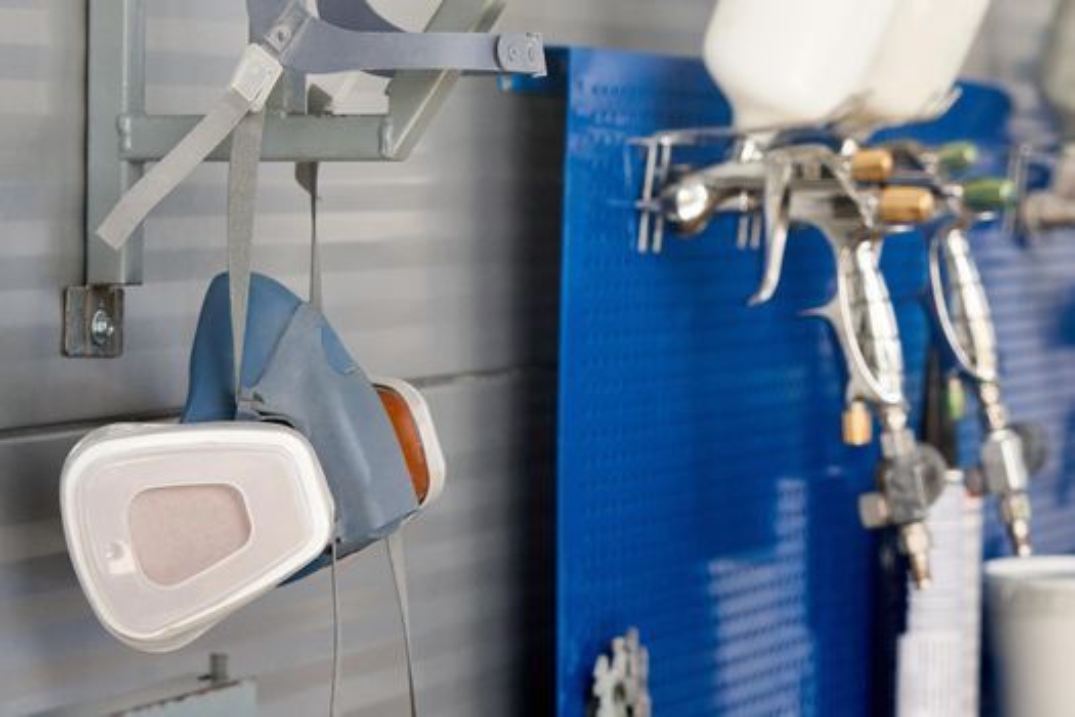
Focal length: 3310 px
I'd like to know the width of the respirator filter cover at pixel (189, 523). Give it in m. Tell me briefly.
My estimate is 0.1 metres.
Which is at less depth: the respirator filter cover at pixel (189, 523) or the spray gun at pixel (850, 304)? Tell me briefly.
That would be the respirator filter cover.
What's the straight distance from the blue rubber mask at pixel (304, 404) over to the spray gun handle at pixel (961, 306) (m)? Tell me briefly.
~0.6 metres
Give me a length estimate for the spray gun handle at pixel (961, 306). Give it in m. Tell me briefly.
Estimated 0.1 metres.
Is the spray gun handle at pixel (961, 306) more than 0.01 metres wide, edge to edge? Yes or no?
Yes
How far does the respirator filter cover at pixel (189, 523) sit from the paint spray gun trigger at pixel (775, 226) (m)? Tell me briefly.
Close to 0.4 metres.
